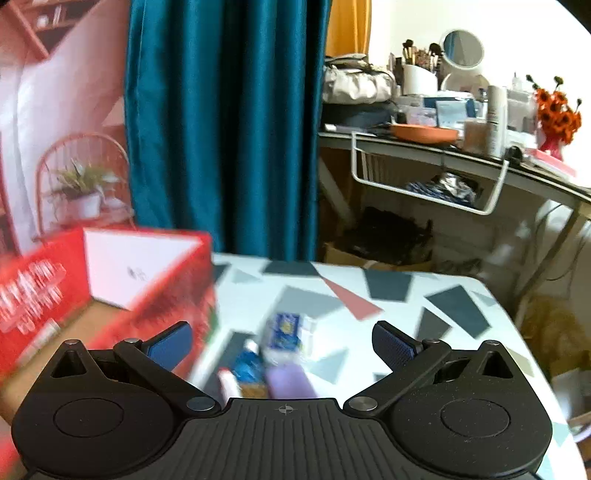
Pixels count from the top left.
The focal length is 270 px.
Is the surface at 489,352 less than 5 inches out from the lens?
yes
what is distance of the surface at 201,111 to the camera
Close to 18.7 inches.
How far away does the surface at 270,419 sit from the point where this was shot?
Around 2.1 inches.
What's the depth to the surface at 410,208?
Around 40.8 inches.
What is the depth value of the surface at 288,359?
Looks like 11.3 inches.
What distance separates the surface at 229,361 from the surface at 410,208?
Close to 39.2 inches.
